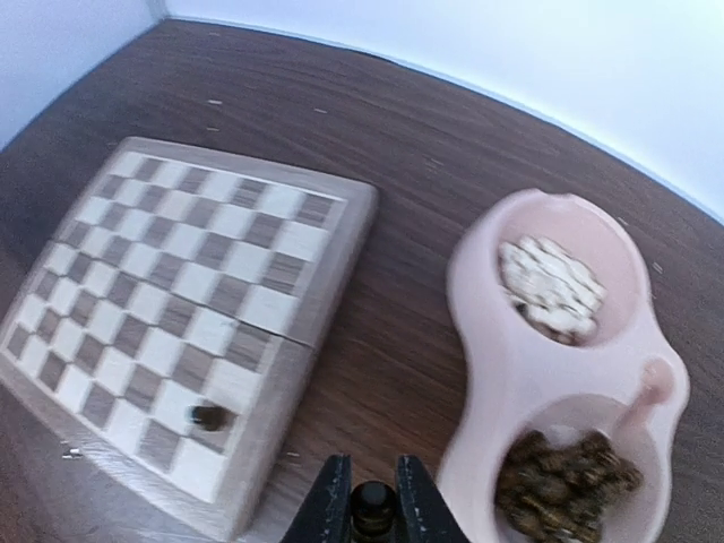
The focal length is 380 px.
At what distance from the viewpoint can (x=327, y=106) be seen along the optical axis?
401mm

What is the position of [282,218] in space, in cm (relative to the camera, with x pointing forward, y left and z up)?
(29.5, 6.7, 3.9)

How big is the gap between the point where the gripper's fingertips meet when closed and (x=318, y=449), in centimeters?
16.2

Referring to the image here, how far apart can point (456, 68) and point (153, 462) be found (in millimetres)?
520

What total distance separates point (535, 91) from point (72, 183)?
57.3 cm

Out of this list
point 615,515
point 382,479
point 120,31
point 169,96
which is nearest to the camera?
point 382,479

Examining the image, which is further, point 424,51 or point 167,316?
point 424,51

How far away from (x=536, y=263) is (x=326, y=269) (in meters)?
0.164

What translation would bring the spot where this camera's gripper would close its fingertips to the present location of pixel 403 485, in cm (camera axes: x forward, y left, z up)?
(-1.9, -0.6, 0.8)

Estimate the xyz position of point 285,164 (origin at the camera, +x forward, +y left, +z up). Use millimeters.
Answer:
(358, 79, 101)

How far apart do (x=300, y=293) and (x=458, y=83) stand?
0.352m

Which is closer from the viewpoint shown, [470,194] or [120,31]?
[470,194]

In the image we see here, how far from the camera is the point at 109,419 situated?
21.6 centimetres

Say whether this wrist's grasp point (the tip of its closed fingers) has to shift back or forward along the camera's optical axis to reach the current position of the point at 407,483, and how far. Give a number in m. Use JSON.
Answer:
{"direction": "back", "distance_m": 0.018}

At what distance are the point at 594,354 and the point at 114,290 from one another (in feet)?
1.166

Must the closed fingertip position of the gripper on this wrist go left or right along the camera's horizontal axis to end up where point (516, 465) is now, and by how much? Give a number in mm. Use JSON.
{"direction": "right", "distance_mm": 92}

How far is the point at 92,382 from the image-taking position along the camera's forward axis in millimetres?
228

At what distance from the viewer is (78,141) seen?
39.9cm

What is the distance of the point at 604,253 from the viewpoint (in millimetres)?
271

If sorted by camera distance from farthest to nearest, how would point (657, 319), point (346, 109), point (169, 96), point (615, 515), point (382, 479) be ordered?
point (169, 96) > point (346, 109) > point (657, 319) > point (615, 515) > point (382, 479)

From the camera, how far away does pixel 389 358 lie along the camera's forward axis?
0.267 meters

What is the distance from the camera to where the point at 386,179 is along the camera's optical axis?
13.65 inches

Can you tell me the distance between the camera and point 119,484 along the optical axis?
0.702 feet

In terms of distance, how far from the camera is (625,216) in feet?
1.079

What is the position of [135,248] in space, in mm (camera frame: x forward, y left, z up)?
(284, 196, 17)

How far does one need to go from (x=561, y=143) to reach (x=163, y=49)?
61.7 cm
